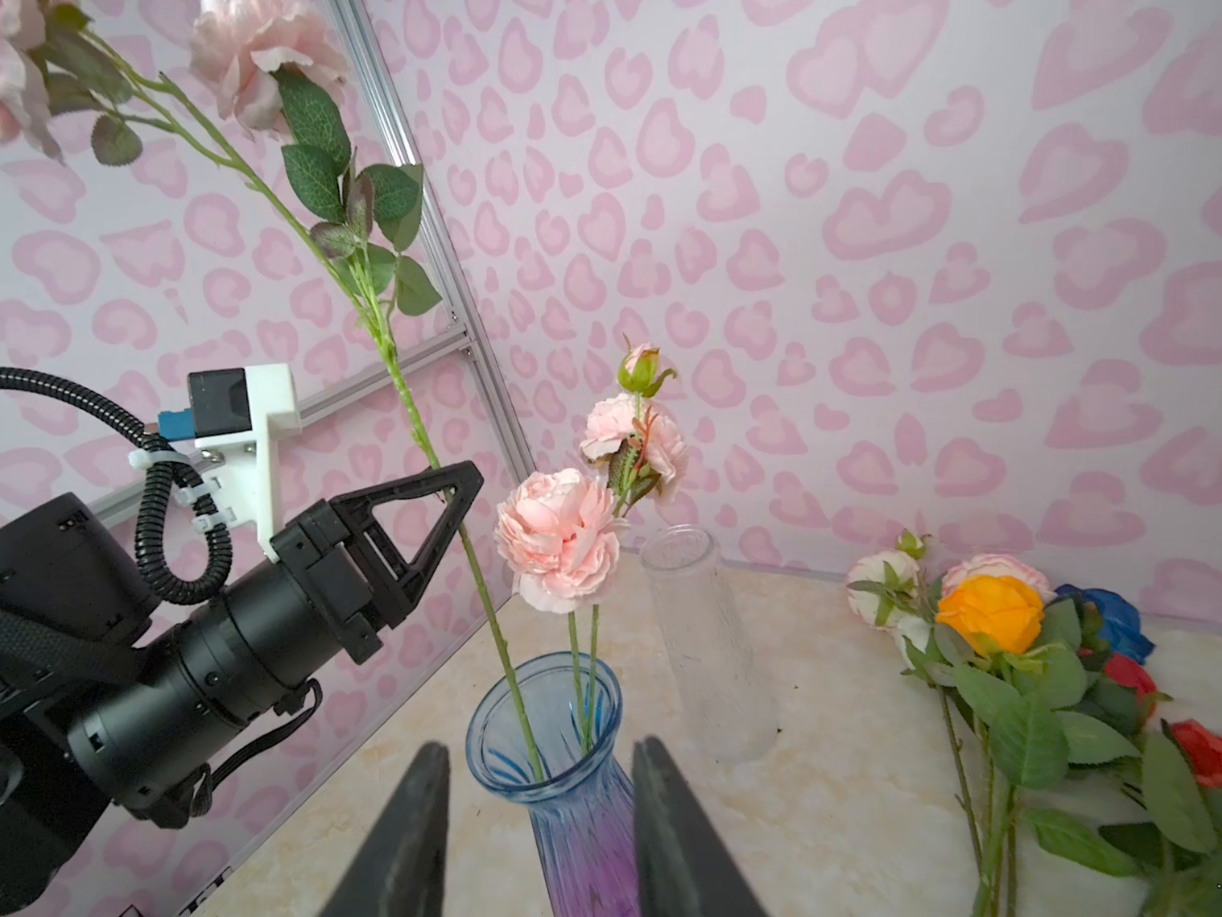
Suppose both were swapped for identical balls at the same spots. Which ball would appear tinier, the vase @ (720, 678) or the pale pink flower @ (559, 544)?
the vase

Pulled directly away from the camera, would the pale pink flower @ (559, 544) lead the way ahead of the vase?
no

